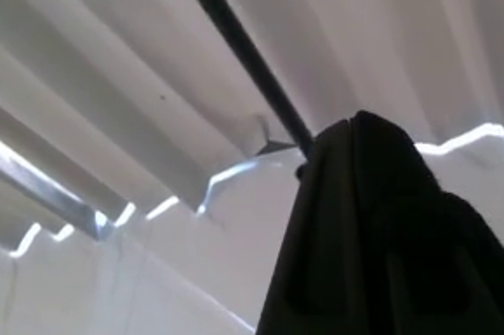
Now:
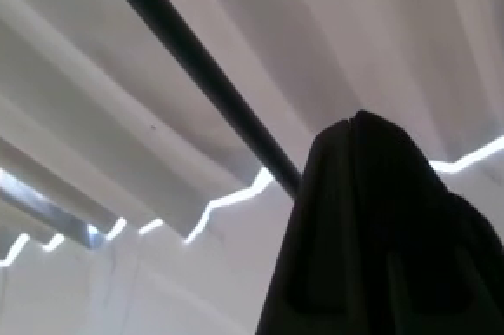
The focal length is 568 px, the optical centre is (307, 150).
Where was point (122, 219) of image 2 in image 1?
[131, 204]
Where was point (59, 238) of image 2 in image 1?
[69, 229]
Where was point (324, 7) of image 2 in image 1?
[318, 1]
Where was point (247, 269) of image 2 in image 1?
[248, 252]
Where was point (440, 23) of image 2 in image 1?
[425, 15]
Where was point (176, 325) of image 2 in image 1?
[181, 305]
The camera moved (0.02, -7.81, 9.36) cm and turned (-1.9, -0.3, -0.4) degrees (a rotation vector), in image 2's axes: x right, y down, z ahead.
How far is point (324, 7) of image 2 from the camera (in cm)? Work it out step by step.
Match in image 1: (318, 1)
Lens distortion: small
With the camera's turn undone = (318, 1) rotated by (1.9, 0.3, 0.4) degrees = (322, -19)
Parallax in y = -19 - 7 = -26 px
Pixels from centre = -19 - 150 = -169 px
Depth = (focal length * move down - pixels from centre * move ahead) / parallax = (568 * (-7.81) - (-169) * 9.36) / (-26) = (-4436.08 - (-1581.84)) / (-26) = -2854.24 / (-26) = 109.8 cm
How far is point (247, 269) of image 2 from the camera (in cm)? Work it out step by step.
Match in image 1: (248, 252)
Lens distortion: small
With the camera's turn undone = (248, 252) rotated by (1.9, 0.3, 0.4) degrees = (251, 232)
Parallax in y = 232 - 269 = -37 px
Pixels from centre = 232 - 150 = 82 px
Depth = (focal length * move down - pixels from centre * move ahead) / parallax = (568 * (-7.81) - 82 * 9.36) / (-37) = (-4436.08 - 767.52) / (-37) = -5203.6 / (-37) = 140.6 cm
